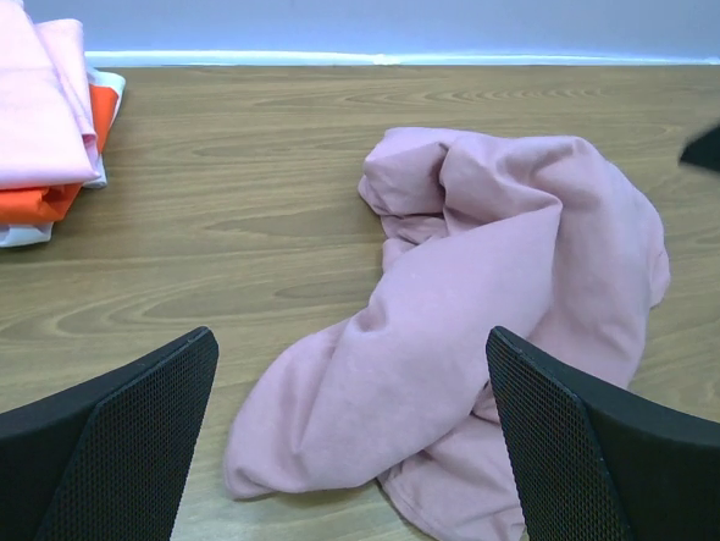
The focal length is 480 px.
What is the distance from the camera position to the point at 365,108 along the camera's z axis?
0.519 m

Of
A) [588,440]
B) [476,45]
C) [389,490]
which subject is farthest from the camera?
[476,45]

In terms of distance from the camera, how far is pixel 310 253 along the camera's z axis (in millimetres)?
396

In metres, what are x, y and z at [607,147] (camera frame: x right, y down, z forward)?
(0.278, -0.139, 0.531)

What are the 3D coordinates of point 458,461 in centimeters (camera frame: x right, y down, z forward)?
(5.9, 11.5, 28.5)

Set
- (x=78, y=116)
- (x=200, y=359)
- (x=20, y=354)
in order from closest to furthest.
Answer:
1. (x=200, y=359)
2. (x=20, y=354)
3. (x=78, y=116)

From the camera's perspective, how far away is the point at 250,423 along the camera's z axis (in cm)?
28.9

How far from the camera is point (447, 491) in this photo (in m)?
0.288

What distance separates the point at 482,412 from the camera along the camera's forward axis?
29.8cm

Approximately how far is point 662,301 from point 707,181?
8.11 inches

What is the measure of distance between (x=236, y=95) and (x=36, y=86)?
7.50 inches

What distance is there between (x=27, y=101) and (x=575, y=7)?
602mm

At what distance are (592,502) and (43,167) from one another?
0.374 metres

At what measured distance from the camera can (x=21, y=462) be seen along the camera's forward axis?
6.8 cm

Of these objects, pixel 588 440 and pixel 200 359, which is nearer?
pixel 588 440

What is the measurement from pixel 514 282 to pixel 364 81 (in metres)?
0.343

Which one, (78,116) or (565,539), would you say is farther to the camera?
(78,116)

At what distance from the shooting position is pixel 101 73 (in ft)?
1.488

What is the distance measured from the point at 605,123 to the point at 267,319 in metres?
0.463

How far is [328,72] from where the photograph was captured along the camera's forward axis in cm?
54.9

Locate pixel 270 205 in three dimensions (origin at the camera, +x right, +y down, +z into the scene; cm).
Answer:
(-7.8, -5.6, 42.1)

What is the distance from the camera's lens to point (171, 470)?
0.383ft

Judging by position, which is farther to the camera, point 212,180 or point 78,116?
point 212,180
